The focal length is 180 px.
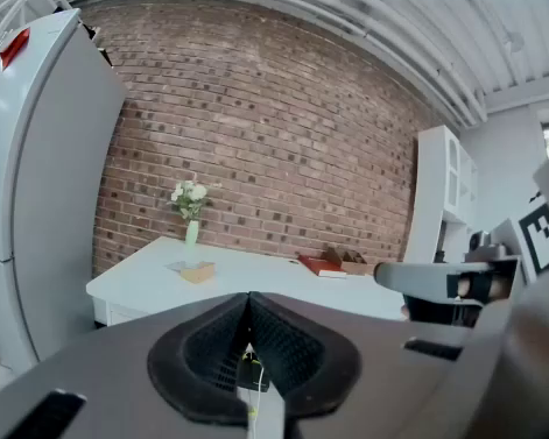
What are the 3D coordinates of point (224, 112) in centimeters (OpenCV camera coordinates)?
(-26.2, -59.2, 84.1)

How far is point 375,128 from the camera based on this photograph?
1168 mm

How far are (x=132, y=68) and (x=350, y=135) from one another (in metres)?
1.469

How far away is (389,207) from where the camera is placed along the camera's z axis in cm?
126.5

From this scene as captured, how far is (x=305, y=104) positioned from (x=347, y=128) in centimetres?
33.4

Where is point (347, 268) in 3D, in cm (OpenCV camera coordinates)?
(40.3, 26.6, 92.9)

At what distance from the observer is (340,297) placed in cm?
62.3

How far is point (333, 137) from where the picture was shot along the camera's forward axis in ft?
3.472

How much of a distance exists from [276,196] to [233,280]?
55.1 centimetres

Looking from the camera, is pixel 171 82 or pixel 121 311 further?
pixel 171 82

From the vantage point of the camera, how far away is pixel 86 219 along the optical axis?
1.842ft

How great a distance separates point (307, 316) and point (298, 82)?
1281mm

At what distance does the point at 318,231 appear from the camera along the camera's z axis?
108.2 cm

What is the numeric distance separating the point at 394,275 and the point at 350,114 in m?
1.293

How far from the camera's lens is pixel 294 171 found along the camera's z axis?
0.996m

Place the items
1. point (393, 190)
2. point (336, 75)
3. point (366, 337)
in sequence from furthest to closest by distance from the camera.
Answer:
point (393, 190)
point (336, 75)
point (366, 337)

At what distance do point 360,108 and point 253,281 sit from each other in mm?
1347

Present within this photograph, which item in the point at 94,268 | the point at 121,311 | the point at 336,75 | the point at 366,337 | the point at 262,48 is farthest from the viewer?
the point at 336,75

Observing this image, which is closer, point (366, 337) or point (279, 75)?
point (366, 337)

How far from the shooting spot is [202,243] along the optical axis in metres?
0.879

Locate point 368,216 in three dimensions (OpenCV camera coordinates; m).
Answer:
(0.671, -0.021, 1.199)

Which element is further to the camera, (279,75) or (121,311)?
(279,75)

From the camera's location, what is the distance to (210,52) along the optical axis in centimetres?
76.4
